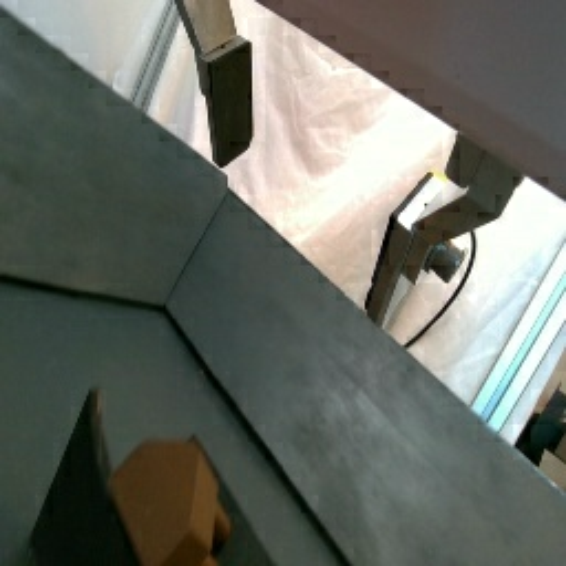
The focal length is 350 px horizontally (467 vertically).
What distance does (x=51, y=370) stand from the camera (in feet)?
0.926

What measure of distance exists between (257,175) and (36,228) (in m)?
0.455

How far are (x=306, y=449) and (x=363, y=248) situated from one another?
300 mm

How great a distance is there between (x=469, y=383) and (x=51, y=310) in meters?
0.522

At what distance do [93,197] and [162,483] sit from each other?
33.3 cm

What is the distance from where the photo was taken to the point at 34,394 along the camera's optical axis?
0.835 ft

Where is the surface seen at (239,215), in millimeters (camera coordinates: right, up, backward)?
(-61, 88, -584)

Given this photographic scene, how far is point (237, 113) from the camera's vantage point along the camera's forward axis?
5.91 inches

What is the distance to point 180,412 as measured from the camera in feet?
1.135

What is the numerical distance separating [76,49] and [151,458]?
0.928 metres

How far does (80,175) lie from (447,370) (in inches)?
20.52

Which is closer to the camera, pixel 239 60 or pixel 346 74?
pixel 239 60

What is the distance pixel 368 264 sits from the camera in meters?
0.573

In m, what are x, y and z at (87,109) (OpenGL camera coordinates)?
(-0.226, 0.158, -0.410)

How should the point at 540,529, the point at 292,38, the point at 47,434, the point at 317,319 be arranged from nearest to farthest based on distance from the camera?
the point at 47,434 → the point at 540,529 → the point at 317,319 → the point at 292,38

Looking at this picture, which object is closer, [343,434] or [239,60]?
[239,60]

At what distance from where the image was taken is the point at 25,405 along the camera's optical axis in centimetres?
24.3

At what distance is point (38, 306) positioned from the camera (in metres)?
0.330

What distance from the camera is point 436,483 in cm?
35.4

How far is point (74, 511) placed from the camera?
0.556ft

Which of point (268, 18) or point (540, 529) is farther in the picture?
point (268, 18)

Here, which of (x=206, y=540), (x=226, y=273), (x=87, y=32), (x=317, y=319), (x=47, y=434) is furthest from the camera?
(x=87, y=32)

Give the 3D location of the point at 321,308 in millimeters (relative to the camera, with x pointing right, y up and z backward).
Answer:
(63, -24, -479)
